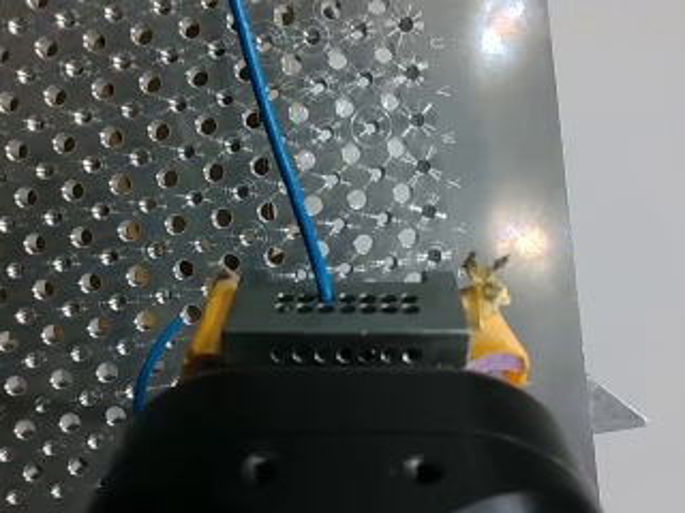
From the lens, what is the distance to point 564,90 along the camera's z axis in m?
0.308

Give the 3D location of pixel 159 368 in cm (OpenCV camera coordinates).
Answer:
(-8.6, 5.3, 30.2)

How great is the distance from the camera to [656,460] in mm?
325

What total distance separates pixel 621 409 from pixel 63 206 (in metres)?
0.284

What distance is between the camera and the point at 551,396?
1.013ft

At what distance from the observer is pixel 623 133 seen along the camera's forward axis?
0.313 m

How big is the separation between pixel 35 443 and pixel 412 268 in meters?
0.195

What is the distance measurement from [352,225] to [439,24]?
9.8cm

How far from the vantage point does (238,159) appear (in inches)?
11.48

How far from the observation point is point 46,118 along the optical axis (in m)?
0.284

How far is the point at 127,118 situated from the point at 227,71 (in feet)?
0.159

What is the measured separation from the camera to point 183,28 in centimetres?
28.5

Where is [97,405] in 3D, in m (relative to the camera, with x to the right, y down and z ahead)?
(-0.115, 0.070, 0.303)

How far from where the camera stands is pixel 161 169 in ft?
0.949
